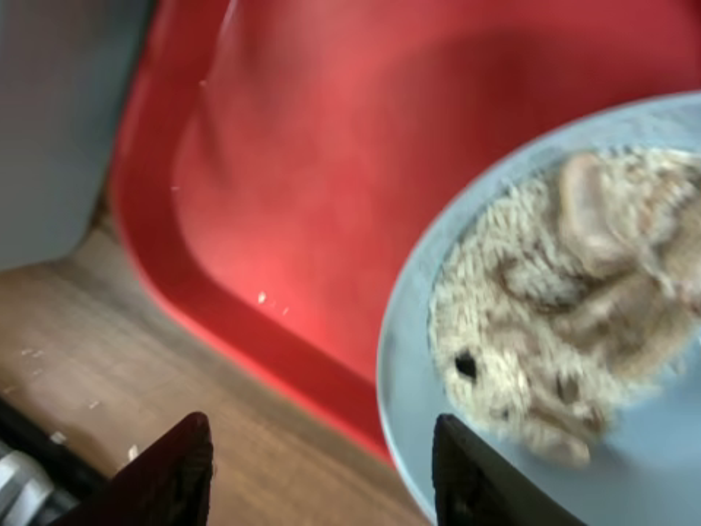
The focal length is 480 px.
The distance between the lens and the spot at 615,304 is 14 cm.
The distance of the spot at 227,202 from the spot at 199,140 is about 2 cm.
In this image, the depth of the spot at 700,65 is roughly 12 cm.
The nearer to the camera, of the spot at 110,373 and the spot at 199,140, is the spot at 199,140.
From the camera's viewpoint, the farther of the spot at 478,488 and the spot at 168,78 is the spot at 168,78.
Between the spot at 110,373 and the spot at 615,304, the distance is 19 cm.
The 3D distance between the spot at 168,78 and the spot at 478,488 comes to 14 cm.
